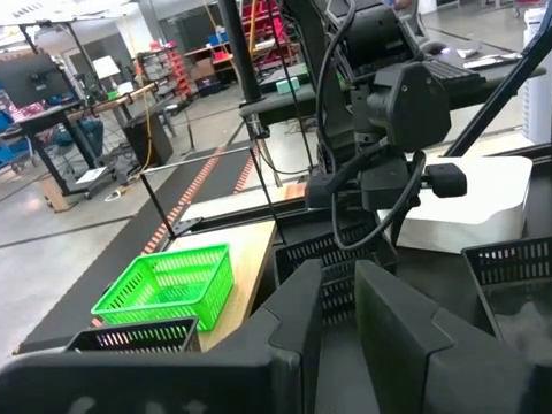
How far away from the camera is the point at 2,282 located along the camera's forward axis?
2688 millimetres

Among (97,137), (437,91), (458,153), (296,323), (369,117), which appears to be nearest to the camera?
(296,323)

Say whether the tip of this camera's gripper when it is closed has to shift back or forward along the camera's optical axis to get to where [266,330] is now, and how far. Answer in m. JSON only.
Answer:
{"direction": "back", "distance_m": 0.043}

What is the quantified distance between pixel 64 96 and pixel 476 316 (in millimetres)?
4116

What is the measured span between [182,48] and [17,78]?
5.519 feet

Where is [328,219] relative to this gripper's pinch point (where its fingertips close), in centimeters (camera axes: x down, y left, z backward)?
(0.2, -7.6, -55.2)

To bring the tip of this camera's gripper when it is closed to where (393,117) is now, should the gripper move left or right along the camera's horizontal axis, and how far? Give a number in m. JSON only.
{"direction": "right", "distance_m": 0.084}

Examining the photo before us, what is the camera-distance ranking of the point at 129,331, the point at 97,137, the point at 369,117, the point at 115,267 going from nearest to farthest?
the point at 369,117 < the point at 129,331 < the point at 115,267 < the point at 97,137

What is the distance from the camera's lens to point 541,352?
33.4 cm

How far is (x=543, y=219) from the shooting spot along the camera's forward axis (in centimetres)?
48.7

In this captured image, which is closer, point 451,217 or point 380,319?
point 380,319

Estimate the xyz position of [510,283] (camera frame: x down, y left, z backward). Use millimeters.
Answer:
(90, -275, -414)

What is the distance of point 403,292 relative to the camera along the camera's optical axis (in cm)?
8.0

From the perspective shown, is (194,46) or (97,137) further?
(194,46)

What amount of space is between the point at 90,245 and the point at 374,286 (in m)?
3.01

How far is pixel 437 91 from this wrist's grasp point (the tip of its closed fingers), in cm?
26.4

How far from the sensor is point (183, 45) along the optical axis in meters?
4.41

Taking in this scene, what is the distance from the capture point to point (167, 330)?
1.379 ft

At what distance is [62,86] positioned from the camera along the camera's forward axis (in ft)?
11.95

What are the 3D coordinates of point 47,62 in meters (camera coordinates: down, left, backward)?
(-1.327, 2.088, -3.577)

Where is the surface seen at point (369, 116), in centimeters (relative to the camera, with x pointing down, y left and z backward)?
(-9.0, -9.4, -36.6)

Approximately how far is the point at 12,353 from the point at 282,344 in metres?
2.37

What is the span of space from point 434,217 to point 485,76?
1.973 ft

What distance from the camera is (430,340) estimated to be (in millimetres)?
59

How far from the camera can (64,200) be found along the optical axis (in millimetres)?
3698

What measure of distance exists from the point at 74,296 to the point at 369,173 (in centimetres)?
227.2

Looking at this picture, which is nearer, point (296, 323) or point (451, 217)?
point (296, 323)
